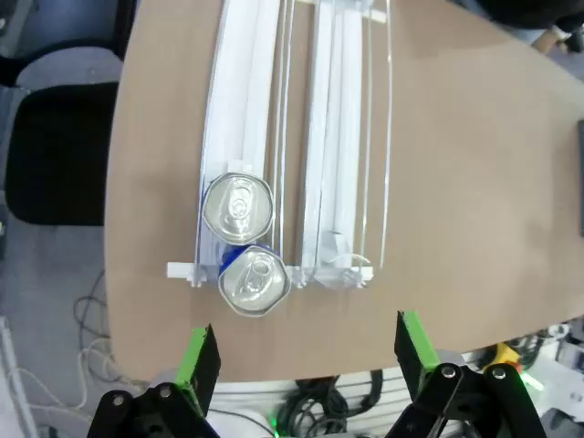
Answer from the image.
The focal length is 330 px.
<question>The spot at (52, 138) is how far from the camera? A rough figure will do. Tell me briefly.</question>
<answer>Around 71 cm.</answer>
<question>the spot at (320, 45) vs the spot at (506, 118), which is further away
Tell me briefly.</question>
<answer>The spot at (506, 118) is farther.</answer>
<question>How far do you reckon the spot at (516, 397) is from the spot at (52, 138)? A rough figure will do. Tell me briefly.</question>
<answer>Straight line: 100 cm.</answer>
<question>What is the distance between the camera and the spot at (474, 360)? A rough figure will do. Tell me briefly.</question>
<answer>I'd estimate 65 cm.</answer>
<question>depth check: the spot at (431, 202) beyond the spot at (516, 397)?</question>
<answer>yep</answer>
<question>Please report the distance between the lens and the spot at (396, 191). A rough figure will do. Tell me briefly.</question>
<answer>42 cm or so.</answer>
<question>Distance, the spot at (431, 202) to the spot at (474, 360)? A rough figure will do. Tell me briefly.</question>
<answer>The distance is about 48 cm.</answer>
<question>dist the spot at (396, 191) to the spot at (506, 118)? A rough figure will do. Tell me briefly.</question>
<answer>Roughly 28 cm.</answer>
